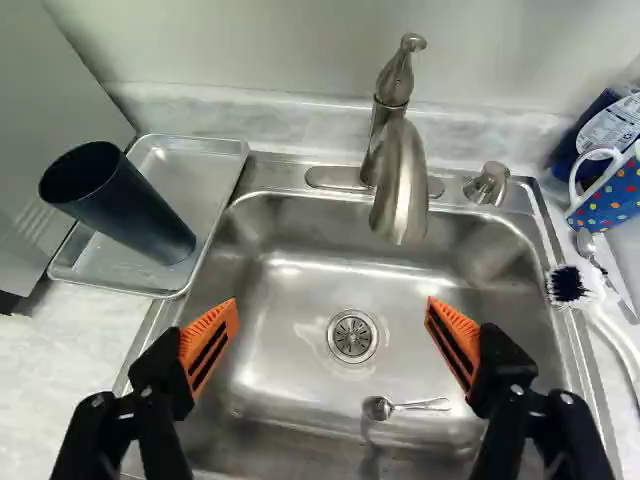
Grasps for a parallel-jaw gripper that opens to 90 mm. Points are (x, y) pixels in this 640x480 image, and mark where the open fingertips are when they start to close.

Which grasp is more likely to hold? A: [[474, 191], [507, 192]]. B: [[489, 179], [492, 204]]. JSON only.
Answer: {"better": "A", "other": "too_narrow"}

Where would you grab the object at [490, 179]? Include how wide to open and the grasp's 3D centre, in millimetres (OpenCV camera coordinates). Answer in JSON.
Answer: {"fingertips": [[464, 172], [514, 180]], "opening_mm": 83, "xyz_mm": [277, -126, 410]}

